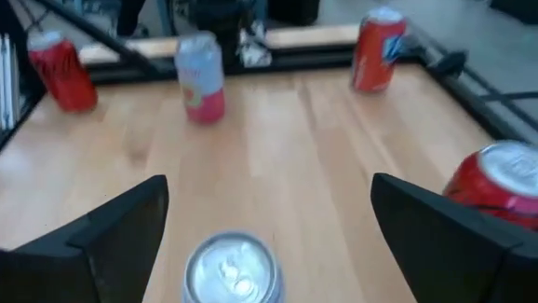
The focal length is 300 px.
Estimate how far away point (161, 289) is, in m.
0.286
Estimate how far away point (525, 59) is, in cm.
209.3
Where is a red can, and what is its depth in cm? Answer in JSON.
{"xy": [383, 21], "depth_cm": 42.3}
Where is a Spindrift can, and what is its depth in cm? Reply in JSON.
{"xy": [197, 59], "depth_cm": 39.6}
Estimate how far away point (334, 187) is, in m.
0.363
